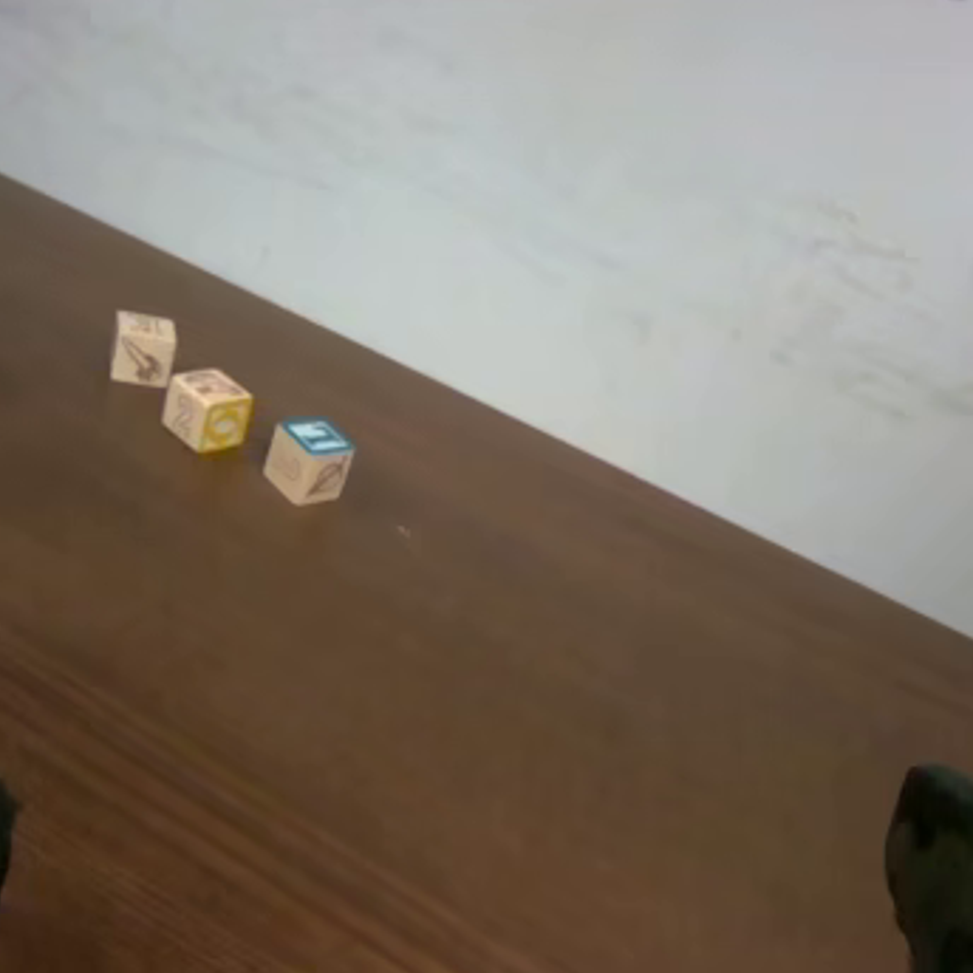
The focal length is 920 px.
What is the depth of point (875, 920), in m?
0.35
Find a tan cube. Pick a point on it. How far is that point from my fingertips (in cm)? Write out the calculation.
Where the fingertips would meet: pixel (442, 807), depth ≈ 9.5 cm
Tan cube: pixel (312, 448), depth ≈ 45.0 cm
Ahead = object depth − fingertip depth = 45.0 − 9.5 = 35.5 cm
Right of the fingertips ≈ -6.4 cm
Down from the fingertips ≈ -4.6 cm
Straight-line distance = √(ahead² + right² + down²) = √(35.5² + (-6.4)² + (-4.6)²) = 36.4 cm
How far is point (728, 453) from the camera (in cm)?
60.6
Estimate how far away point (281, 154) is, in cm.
63.2
